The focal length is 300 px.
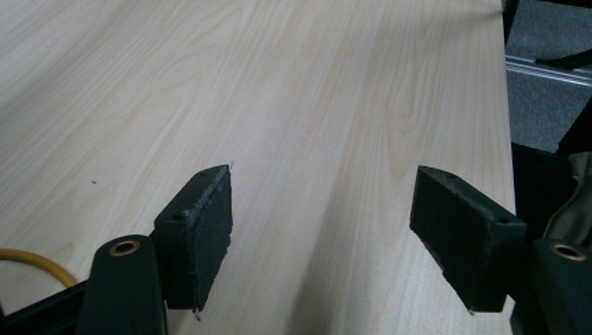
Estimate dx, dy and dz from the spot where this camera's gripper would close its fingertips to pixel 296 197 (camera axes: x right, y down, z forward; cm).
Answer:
(-0.9, 1.1, 7.0)

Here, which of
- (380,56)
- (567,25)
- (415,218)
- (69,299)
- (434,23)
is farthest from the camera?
(567,25)

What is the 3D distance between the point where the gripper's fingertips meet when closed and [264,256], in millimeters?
71

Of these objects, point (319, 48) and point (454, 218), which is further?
point (319, 48)

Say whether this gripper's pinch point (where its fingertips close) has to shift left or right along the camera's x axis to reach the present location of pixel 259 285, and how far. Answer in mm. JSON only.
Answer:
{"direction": "left", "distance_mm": 29}

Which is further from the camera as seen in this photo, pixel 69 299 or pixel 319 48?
pixel 319 48

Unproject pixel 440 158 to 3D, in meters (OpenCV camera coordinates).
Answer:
(0.094, -0.006, 0.197)

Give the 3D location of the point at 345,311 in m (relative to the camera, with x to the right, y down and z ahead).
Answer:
(0.024, 0.072, 0.150)

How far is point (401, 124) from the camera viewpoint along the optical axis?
212 mm

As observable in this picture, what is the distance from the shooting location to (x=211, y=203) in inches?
3.30

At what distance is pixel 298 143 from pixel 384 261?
92mm

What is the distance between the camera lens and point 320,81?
9.27 inches

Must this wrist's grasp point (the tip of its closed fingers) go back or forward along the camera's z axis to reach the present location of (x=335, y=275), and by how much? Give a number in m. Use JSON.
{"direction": "forward", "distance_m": 0.046}

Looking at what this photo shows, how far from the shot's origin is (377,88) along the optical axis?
231 mm

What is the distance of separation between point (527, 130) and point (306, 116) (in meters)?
1.212

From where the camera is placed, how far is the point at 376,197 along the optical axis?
0.183 m

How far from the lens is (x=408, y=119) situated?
215 millimetres

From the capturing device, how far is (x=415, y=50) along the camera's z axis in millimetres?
254

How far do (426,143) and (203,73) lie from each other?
177mm

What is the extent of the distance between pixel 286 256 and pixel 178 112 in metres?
0.132

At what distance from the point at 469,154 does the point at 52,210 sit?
0.263 meters

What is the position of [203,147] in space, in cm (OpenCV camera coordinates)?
(-6.2, -1.4, 20.3)

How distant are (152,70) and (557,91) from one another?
59.54 inches

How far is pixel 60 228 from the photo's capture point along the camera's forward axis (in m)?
0.174

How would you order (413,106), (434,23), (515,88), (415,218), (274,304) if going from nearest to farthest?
(415,218), (274,304), (413,106), (434,23), (515,88)

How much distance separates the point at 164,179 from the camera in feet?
0.625

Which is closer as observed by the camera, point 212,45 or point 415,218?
point 415,218
